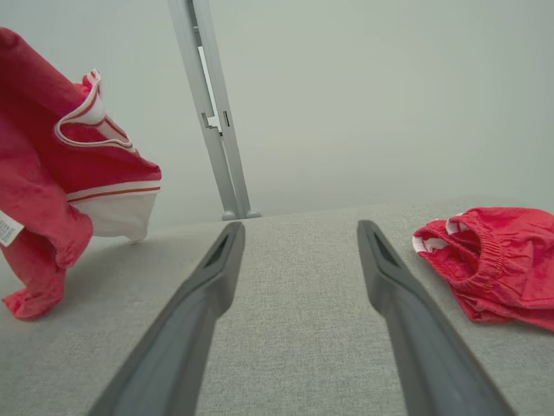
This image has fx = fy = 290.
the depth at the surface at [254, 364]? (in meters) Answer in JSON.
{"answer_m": 0.226}
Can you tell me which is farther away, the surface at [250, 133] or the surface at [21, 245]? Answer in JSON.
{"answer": "surface at [250, 133]"}
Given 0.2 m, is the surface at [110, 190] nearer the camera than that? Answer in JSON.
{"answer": false}
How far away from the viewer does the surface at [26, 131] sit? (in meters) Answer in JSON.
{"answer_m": 0.277}
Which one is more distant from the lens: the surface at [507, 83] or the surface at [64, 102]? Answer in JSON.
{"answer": "surface at [507, 83]"}
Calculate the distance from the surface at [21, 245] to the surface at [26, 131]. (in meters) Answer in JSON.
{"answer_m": 0.110}
